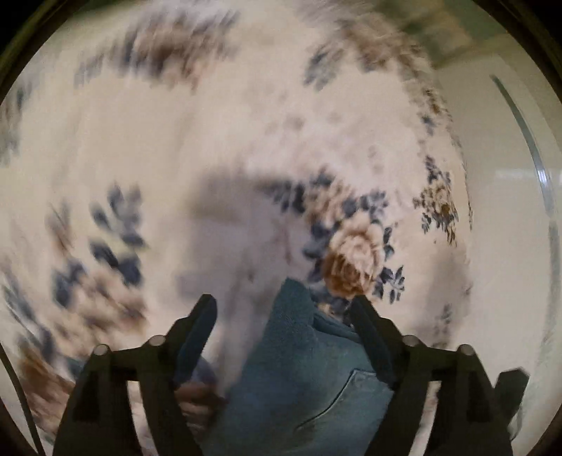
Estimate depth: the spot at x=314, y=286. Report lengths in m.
0.217 meters from the camera.
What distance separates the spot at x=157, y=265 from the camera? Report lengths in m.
Depth: 0.162 meters.
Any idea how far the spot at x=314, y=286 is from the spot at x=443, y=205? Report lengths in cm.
Straight line: 36.8 centimeters.
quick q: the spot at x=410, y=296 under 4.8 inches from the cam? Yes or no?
no
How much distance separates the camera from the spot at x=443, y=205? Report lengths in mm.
Depth: 367 millimeters.
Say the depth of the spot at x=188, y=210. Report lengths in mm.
It's roughly 178 millimeters from the lens.
